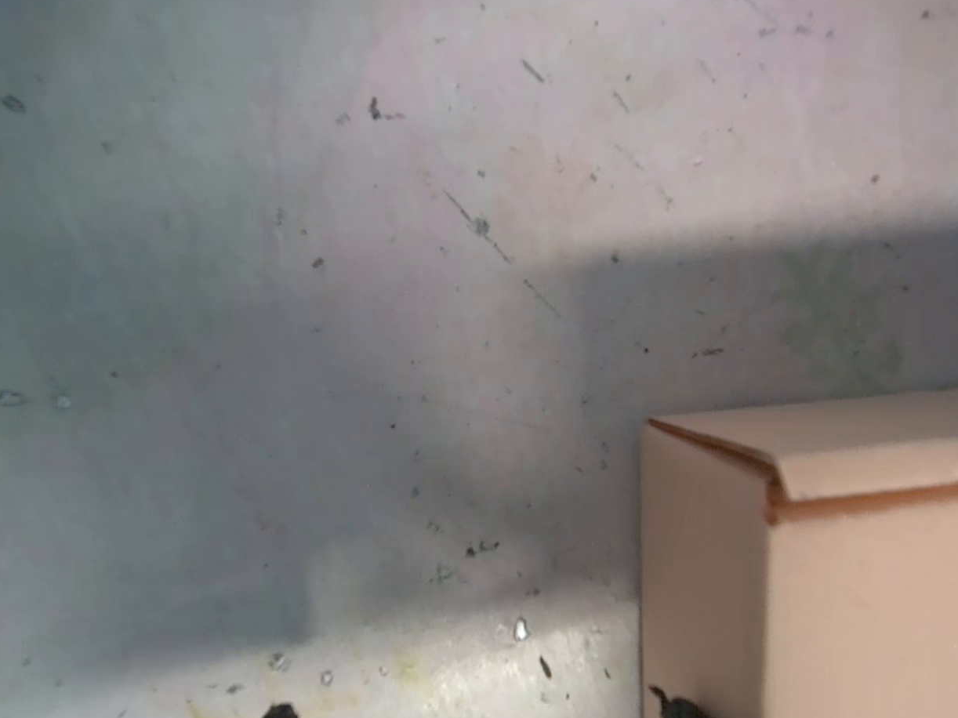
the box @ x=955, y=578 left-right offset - right by 70 millimeters
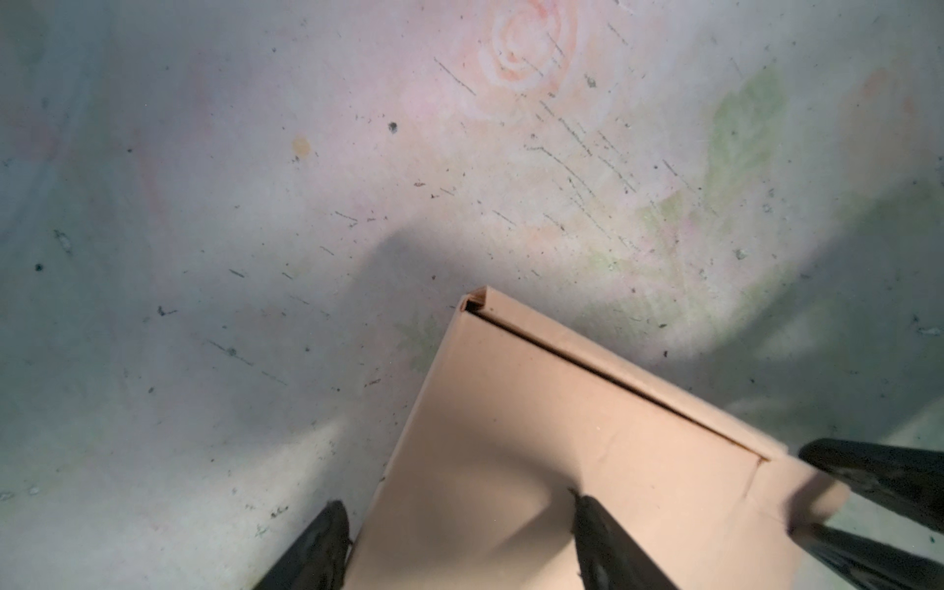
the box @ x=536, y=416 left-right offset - right by 19 millimeters
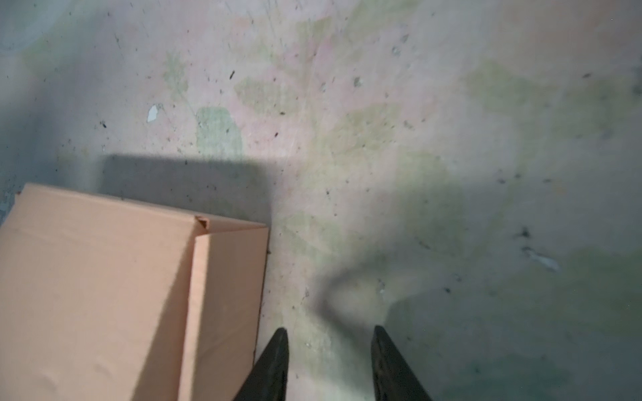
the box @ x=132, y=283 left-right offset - left by 77 millimeters
